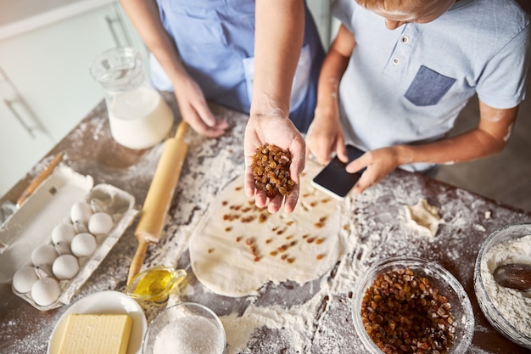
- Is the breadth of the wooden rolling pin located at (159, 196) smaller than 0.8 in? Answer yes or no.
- No
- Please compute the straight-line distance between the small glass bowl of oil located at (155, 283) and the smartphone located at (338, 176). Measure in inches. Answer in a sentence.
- A string stretched from the small glass bowl of oil located at (155, 283) to the smartphone located at (338, 176) would measure 16.9 in.
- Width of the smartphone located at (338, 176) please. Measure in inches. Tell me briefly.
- In reality, the smartphone located at (338, 176) is 2.8 in wide.
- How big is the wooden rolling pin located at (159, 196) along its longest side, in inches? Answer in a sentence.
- The estimated length of the wooden rolling pin located at (159, 196) is 14.2 in.
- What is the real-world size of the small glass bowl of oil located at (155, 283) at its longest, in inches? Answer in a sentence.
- The estimate for the length of the small glass bowl of oil located at (155, 283) is 4.8 in.
